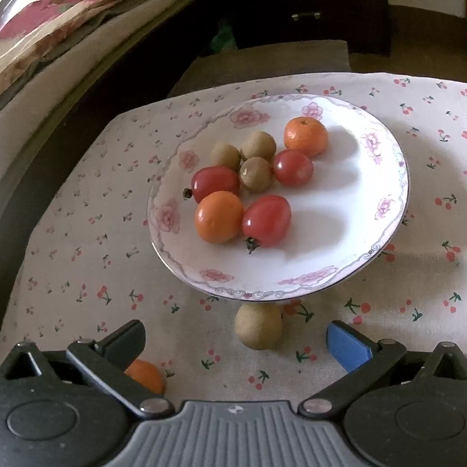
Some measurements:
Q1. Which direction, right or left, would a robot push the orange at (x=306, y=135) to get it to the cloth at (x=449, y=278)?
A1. right

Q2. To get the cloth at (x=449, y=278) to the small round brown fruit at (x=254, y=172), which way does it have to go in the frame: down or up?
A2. up

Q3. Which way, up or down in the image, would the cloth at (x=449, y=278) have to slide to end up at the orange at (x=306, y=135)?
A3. up

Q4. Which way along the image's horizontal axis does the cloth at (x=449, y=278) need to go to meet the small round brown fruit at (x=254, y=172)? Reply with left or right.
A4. left

